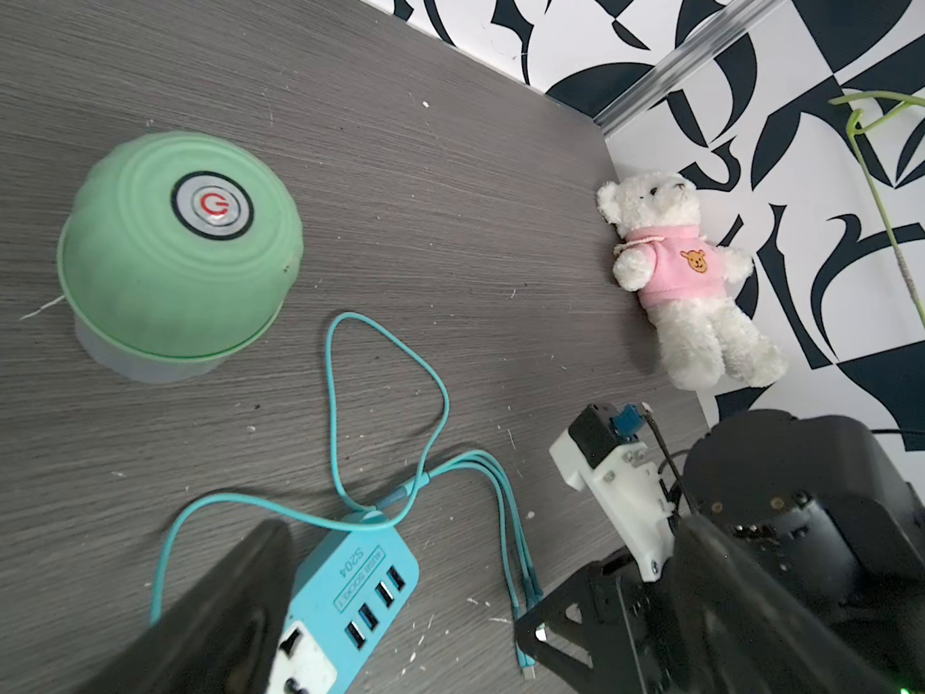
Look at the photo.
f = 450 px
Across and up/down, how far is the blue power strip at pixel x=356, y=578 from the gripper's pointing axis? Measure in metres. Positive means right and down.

[-0.063, 0.151]

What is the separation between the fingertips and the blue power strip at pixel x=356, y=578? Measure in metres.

0.186

